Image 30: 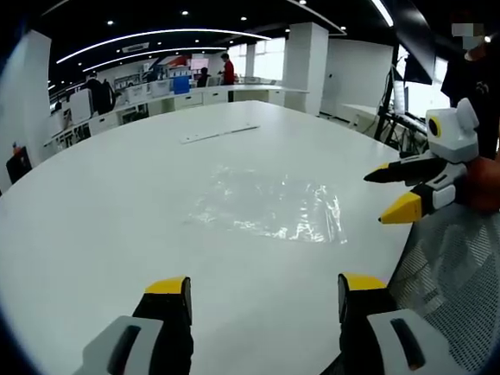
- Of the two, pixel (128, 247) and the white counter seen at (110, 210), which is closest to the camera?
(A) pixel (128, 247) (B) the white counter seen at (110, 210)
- A
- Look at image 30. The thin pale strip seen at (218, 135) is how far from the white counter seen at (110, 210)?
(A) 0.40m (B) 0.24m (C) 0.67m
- A
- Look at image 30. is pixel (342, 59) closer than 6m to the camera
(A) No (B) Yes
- B
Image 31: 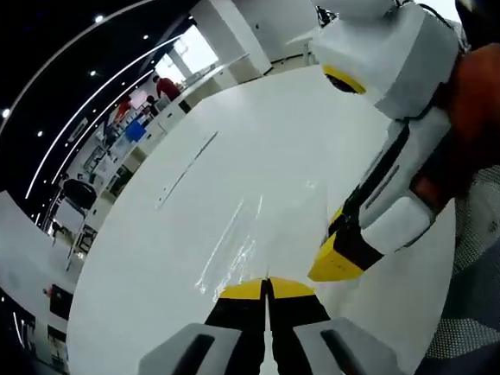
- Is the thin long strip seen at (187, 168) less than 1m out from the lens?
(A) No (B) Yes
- B
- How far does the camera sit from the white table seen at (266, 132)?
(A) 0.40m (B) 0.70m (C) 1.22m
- A
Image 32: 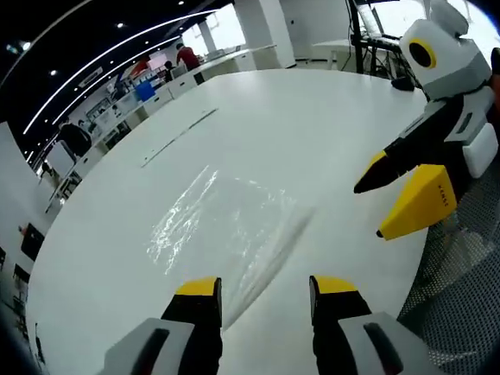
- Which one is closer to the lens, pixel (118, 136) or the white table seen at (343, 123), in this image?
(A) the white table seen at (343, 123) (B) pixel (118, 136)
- A
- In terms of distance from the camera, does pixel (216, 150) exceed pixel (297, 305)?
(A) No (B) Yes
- B
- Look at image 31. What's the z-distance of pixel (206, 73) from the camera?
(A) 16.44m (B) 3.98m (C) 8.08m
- B
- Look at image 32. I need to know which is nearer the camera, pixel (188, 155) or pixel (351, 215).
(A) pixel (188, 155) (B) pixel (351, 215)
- B
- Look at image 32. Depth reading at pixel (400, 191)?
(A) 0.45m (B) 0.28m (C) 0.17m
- C
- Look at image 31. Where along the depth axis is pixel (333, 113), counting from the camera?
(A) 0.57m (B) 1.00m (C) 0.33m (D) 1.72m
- C
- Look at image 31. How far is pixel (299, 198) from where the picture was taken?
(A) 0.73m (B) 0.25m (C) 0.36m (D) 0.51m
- B
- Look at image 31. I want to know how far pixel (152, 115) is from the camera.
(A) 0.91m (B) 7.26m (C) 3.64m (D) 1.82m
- C
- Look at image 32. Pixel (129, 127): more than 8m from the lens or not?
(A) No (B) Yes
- A
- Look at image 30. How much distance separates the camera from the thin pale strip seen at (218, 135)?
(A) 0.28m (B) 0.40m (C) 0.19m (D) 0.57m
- D
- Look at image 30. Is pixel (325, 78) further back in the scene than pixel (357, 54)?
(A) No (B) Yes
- B
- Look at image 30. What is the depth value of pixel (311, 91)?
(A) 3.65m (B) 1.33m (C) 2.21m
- A
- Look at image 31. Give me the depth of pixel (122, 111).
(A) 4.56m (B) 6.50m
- A
